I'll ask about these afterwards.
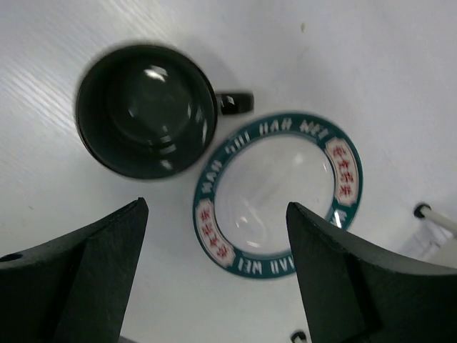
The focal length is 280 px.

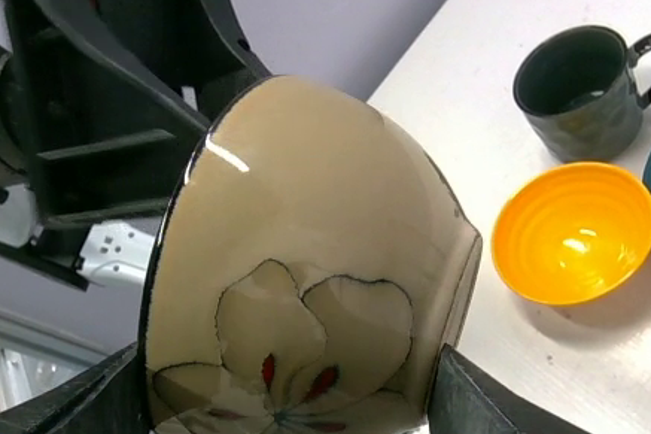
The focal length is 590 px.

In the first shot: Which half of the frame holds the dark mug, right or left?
Left

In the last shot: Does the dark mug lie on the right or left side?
Right

